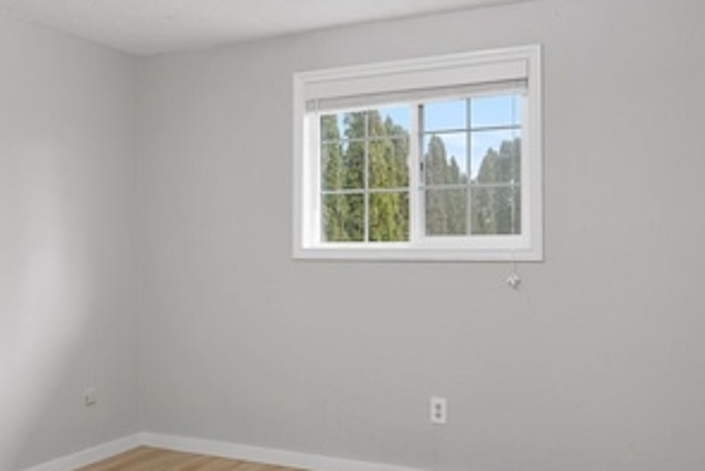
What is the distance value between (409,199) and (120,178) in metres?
1.76

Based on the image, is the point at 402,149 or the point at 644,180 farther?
the point at 402,149

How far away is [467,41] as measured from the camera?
11.8 ft

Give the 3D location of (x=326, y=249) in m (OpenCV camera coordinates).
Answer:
(-0.15, 0.08, 3.89)

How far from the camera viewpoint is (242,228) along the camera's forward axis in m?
4.11

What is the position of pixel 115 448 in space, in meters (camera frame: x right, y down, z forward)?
(-1.39, 1.25, 4.15)

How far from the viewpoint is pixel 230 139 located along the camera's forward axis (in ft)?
13.6

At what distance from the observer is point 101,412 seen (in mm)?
4070

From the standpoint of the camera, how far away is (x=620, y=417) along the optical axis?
128 inches

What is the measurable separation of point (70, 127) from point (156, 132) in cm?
58

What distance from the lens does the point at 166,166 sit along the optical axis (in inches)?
170

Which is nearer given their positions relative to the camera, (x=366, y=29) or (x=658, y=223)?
(x=658, y=223)

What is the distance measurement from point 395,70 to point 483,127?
0.54 meters

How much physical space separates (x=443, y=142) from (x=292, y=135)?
2.72ft

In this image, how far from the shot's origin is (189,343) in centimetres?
424

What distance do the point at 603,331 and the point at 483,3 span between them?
1642mm

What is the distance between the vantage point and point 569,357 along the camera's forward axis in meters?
3.35

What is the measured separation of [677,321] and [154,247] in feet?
9.50

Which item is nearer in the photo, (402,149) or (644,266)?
(644,266)

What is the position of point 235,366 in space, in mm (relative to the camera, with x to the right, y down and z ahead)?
(-680, 758, 4102)

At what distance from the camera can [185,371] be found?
4.24m
